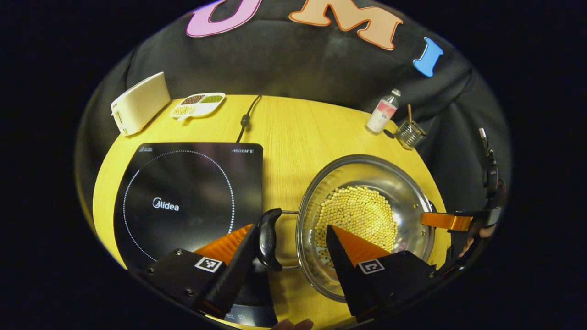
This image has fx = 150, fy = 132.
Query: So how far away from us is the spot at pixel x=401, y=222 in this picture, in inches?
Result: 7.9 inches
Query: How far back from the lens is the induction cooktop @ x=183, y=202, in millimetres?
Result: 137 millimetres
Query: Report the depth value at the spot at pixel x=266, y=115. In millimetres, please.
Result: 366 millimetres
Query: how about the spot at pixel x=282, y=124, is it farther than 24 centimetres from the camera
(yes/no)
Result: yes
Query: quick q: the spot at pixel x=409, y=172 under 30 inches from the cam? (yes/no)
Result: yes
